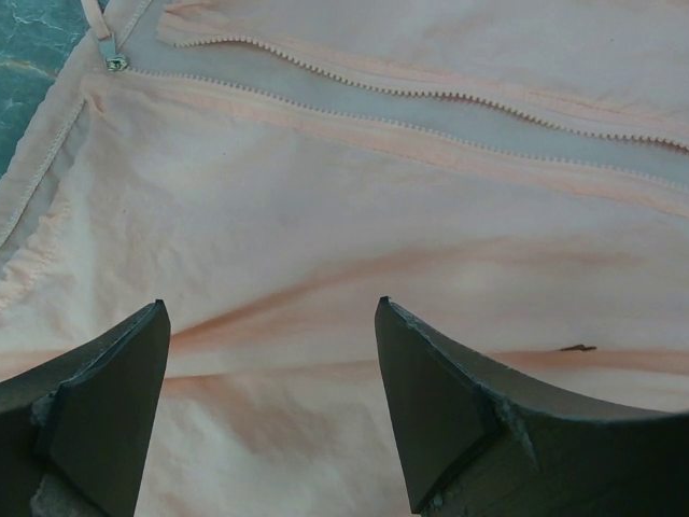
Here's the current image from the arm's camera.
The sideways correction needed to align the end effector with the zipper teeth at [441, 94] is 3.5 inches to the right.
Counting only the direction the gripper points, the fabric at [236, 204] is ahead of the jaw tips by 3.5 inches.
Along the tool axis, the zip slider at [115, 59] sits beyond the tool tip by 6.8 inches.
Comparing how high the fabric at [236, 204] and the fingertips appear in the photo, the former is higher.
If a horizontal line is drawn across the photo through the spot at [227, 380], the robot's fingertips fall above it.
